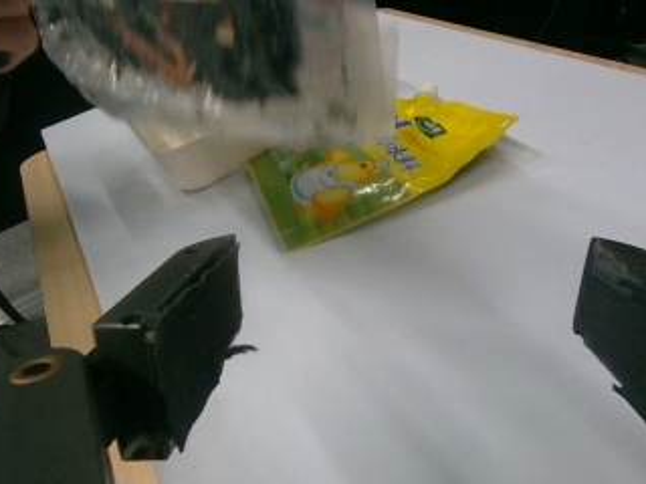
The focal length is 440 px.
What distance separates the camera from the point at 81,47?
19.2 cm

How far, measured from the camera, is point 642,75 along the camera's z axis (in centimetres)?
37.5

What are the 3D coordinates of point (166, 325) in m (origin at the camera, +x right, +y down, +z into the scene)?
(-0.023, 0.013, 0.068)

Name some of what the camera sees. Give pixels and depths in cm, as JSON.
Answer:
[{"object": "bag", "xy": [210, 55], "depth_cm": 15.9}]

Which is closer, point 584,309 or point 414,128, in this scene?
point 584,309

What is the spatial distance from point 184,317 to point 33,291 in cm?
154.0

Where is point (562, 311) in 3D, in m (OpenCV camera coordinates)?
(0.132, 0.038, 0.230)

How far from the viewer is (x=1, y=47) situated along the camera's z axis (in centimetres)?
26.0

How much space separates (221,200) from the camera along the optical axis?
0.386 metres

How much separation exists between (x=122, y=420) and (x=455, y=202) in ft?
0.922

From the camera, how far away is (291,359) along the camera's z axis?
0.827 feet

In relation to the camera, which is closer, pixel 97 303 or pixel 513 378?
pixel 513 378

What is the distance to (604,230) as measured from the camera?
0.261 meters

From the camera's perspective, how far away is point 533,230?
276 mm

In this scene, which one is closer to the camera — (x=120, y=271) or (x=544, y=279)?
(x=544, y=279)

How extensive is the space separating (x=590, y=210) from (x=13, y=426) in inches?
12.29

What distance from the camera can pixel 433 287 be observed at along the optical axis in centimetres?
26.4

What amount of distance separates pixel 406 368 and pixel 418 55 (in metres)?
0.413
